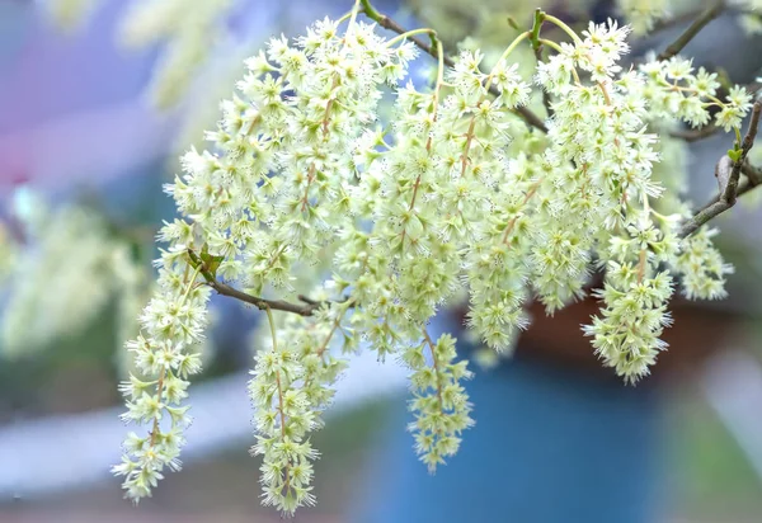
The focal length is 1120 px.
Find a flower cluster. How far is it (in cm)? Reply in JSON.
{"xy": [161, 373], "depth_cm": 33.1}
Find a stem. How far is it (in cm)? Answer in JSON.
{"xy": [436, 370], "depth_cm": 36.8}
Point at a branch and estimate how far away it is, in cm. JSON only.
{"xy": [250, 297], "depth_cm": 35.3}
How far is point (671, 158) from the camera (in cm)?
46.3
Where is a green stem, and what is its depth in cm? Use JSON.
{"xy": [506, 55], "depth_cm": 34.0}
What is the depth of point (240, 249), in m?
0.35
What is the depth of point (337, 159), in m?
0.33
